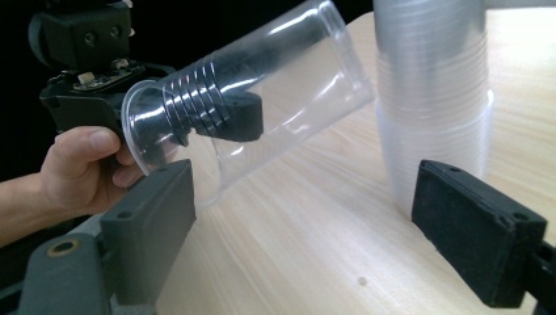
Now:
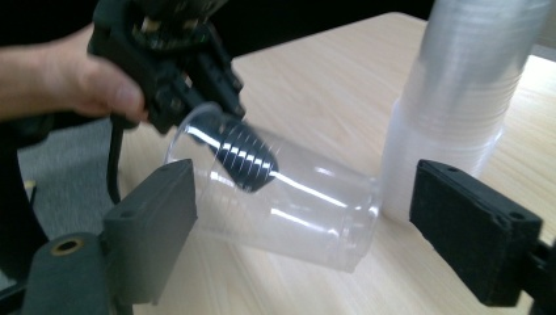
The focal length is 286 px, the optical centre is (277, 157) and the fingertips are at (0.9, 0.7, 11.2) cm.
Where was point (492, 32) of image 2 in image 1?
[435, 8]
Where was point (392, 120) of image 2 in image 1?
[378, 120]
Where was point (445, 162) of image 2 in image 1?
[445, 155]
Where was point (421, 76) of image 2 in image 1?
[388, 71]
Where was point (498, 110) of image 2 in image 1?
[479, 78]
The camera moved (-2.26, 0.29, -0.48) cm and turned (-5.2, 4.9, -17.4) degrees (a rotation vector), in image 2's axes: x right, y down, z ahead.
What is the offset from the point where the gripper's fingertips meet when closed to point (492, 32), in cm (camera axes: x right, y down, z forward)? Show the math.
In image 1: (435, 8)
Lens distortion: small
With the camera's turn undone = (435, 8) rotated by (5.2, -4.9, 17.4) degrees = (451, 34)
Parallax in x = 451 - 492 = -41 px
Pixels from centre = 451 - 277 = 174 px
Depth = (focal length × move right - pixels from centre × move ahead) / parallax = (286 × (-2.26) - 174 × (-0.48)) / (-41) = (-646.36 - (-83.52)) / (-41) = -562.84 / (-41) = 13.7 cm
Right of the camera ≈ 10.4 cm
Down from the camera ≈ -6.1 cm
From the fingertips = (right, down, depth) - fingertips = (10.4, -6.1, 13.7) - (0.9, 0.7, 11.2) = (9.5, -6.8, 2.5) cm
Would the fingertips close on that exact spot? no
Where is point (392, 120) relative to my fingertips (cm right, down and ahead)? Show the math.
In image 1: (378, 120)
Lens distortion: small
With the camera's turn undone = (378, 120) rotated by (5.2, -4.9, 17.4) degrees = (363, 123)
Parallax in x = 363 - 392 = -29 px
Pixels from centre = 363 - 277 = 86 px
Depth = (focal length × move right - pixels from centre × move ahead) / parallax = (286 × (-2.26) - 86 × (-0.48)) / (-29) = (-646.36 - (-41.28)) / (-29) = -605.08 / (-29) = 20.9 cm
Right of the camera = (x - centre x) × depth / focal length = (392 - 277) × 20.9 / 286 = 8.4 cm
Down from the camera = (y - centre y) × depth / focal length = (120 - 157) × 20.9 / 286 = -2.7 cm
From the fingertips = (right, down, depth) - fingertips = (8.4, -2.7, 20.9) - (0.9, 0.7, 11.2) = (7.5, -3.4, 9.7) cm
Would the fingertips close on that exact spot? no
